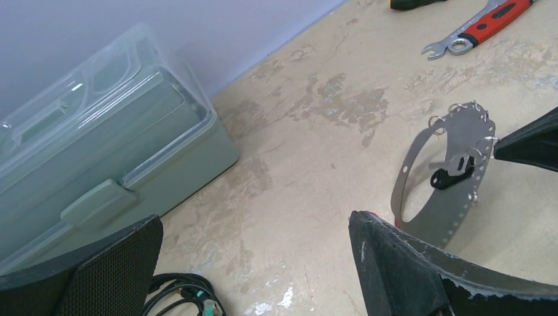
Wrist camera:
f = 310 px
From where this photo was taken, how far away is the spot at (258, 124)? Answer: 571 mm
How far is the spot at (387, 57) from me, looking through this camera? Answer: 537 mm
camera to the spot at (342, 182) distance pls Answer: 438 mm
What's the z-distance of the spot at (137, 177) from the camera? Answer: 444 mm
The spot at (258, 124) and the spot at (137, 177): distance? Answer: 226 mm
distance camera the spot at (365, 135) Answer: 467 mm
Distance of the spot at (13, 254) from the lens? Answer: 445 mm
Give me the range from the camera to the spot at (403, 39). Answer: 548 mm
